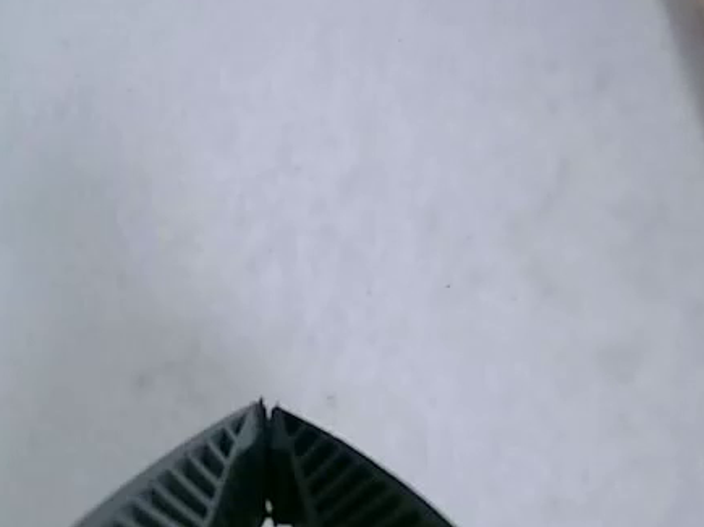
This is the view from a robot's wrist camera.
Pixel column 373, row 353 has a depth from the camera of 18cm.
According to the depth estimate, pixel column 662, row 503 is 16cm from the camera.
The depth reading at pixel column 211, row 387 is 19cm.
